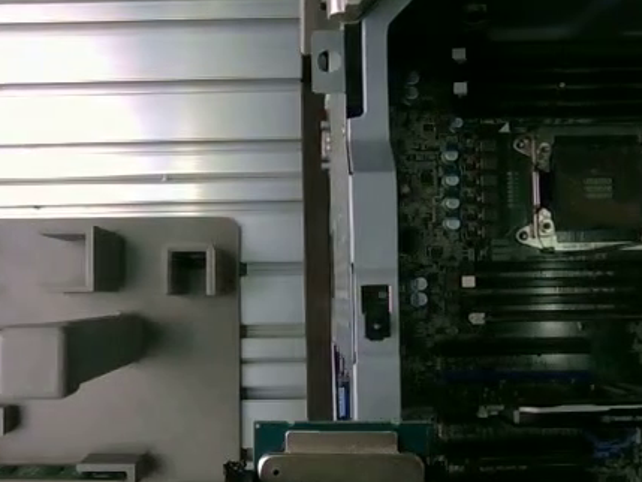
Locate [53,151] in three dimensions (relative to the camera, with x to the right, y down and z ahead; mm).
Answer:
(-174, -58, 384)

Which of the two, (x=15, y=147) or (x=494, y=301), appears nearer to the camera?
(x=494, y=301)

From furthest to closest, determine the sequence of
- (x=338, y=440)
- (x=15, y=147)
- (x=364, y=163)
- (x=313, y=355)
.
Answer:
1. (x=15, y=147)
2. (x=313, y=355)
3. (x=364, y=163)
4. (x=338, y=440)

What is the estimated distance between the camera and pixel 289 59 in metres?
0.390

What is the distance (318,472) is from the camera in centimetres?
14.5

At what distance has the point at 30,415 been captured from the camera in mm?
362

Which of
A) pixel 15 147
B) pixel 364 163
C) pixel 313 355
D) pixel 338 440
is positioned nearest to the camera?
pixel 338 440

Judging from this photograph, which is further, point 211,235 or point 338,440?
point 211,235

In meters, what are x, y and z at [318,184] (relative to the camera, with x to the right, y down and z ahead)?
(-0.002, -0.034, 0.365)

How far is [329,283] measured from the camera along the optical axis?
361 millimetres

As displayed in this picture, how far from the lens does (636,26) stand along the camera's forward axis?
363 mm

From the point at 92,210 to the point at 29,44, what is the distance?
0.116 metres

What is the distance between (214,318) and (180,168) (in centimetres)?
9.9

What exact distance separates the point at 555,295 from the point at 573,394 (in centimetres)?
7.4

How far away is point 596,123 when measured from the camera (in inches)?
14.67

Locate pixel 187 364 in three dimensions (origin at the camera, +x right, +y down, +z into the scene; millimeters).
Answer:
(-84, 78, 368)

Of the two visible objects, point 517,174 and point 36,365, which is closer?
point 36,365

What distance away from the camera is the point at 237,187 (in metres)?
0.383

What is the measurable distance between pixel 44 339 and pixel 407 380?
212mm

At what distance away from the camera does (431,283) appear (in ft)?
1.189

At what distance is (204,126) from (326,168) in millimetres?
89

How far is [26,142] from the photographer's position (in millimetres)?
382

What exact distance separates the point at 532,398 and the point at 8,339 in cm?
25.2
